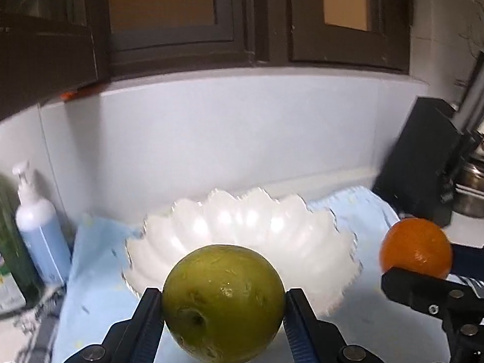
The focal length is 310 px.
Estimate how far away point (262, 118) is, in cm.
45.8
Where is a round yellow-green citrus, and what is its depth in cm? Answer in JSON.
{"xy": [223, 305], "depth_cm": 9.7}
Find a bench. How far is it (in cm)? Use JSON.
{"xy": [401, 357], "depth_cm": 26.8}
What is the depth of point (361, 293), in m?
0.36
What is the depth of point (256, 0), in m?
0.45
